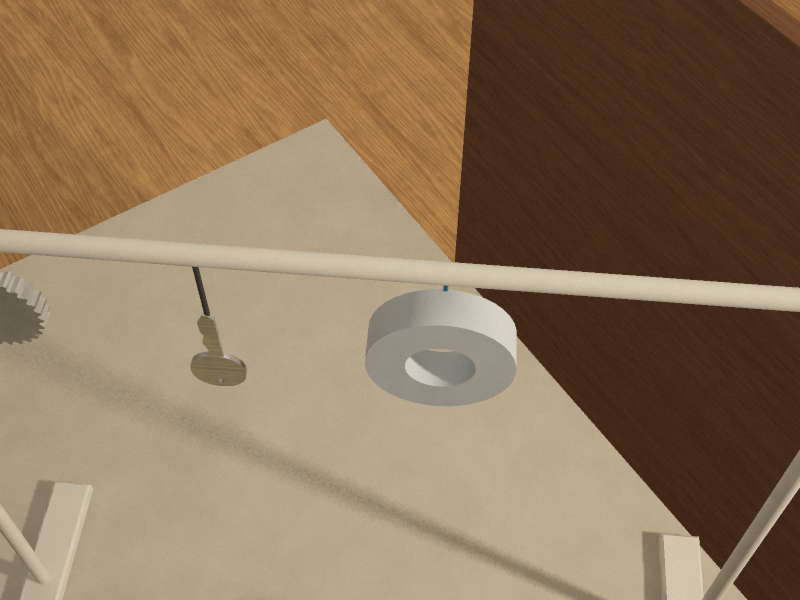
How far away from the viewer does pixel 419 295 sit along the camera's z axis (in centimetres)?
46.6

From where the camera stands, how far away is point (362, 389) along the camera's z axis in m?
0.923

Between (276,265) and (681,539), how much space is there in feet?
1.658

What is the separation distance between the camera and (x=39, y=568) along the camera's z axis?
78.9 cm

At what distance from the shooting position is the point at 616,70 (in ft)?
3.207

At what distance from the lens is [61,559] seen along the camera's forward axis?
82.1cm

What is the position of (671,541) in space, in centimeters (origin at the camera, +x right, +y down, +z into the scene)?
(21.1, 18.7, 83.1)

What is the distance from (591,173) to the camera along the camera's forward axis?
3.589 feet

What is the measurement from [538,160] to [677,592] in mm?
526

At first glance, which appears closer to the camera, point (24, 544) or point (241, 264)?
point (241, 264)

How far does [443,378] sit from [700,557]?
0.422 meters

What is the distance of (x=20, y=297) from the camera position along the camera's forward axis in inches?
19.76

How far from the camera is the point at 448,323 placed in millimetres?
456

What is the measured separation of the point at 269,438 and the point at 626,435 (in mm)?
558

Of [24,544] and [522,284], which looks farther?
[24,544]

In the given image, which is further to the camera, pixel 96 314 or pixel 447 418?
pixel 96 314

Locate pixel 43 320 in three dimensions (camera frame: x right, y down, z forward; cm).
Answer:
(-17.1, 1.0, 51.5)

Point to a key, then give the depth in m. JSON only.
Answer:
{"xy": [215, 360], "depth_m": 0.527}
